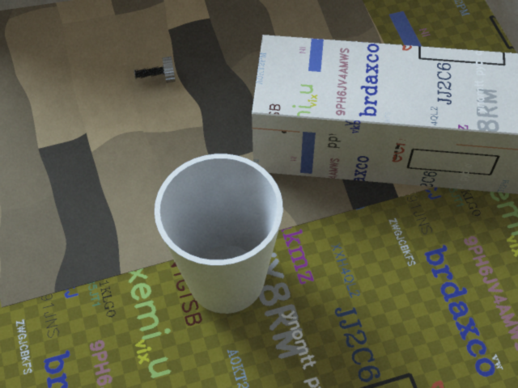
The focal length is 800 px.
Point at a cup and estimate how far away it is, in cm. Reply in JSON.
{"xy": [220, 227], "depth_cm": 52.0}
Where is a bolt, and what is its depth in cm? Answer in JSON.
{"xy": [159, 70], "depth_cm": 60.4}
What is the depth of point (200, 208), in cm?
49.8
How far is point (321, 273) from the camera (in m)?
0.531
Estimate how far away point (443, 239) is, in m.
0.543
